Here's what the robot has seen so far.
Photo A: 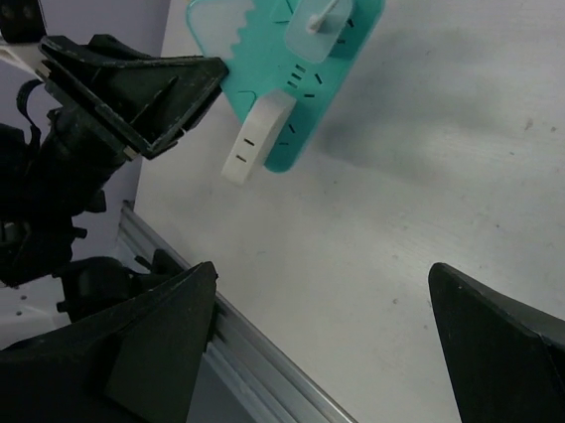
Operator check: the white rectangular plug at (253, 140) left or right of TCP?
left
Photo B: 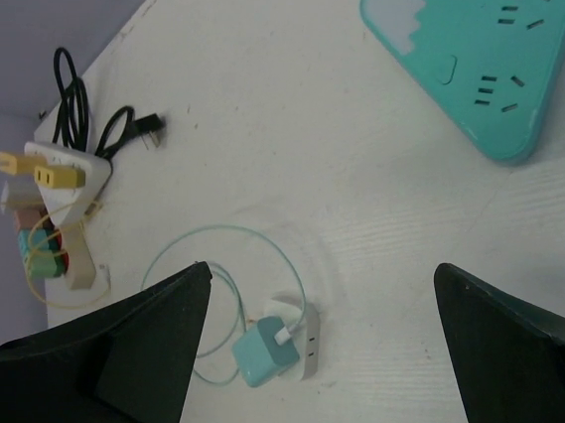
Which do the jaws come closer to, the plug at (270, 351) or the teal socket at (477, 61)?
teal socket
